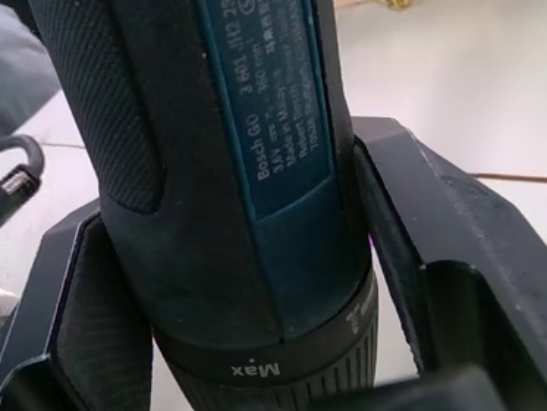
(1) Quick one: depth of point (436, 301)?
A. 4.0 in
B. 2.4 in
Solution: B
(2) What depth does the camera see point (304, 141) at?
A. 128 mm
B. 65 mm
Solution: B
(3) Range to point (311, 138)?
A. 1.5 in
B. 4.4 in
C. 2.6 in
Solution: C
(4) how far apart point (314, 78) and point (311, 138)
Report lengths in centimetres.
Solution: 0.7 cm
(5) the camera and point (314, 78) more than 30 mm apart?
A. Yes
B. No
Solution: A
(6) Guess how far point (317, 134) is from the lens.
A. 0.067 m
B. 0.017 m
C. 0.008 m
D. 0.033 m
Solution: A
